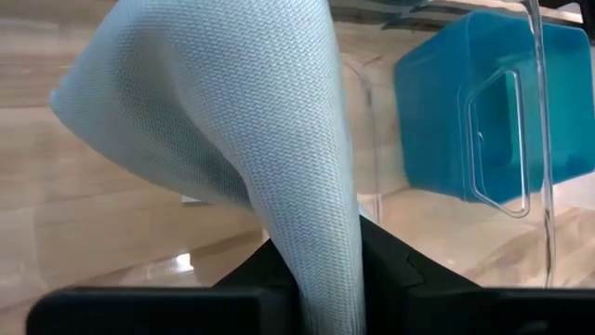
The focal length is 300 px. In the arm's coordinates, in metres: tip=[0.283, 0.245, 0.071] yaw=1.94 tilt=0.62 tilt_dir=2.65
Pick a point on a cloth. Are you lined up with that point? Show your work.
Cloth: at (224, 103)
Spot straight below the gripper: (252, 207)
Error right in the picture ≈ -0.044 m
Error up in the picture ≈ 0.032 m
Picture right, in the arm's axes = (cos(yaw), sin(yaw)) = (cos(1.94), sin(1.94)) = (-0.361, 0.933)
Picture up, in the arm's axes = (-sin(yaw), cos(yaw)) = (-0.933, -0.361)
Move = error right · picture right + error up · picture up = -0.044 · (-0.361, 0.933) + 0.032 · (-0.933, -0.361) = (-0.014, -0.053) m
New position = tip + move = (0.283, 0.245) + (-0.014, -0.053) = (0.269, 0.192) m
Distance to move = √((-0.014)² + (-0.053)²) = 0.055 m
Lined up (within 0.02 m)? 0.055 ≥ 0.02, so no
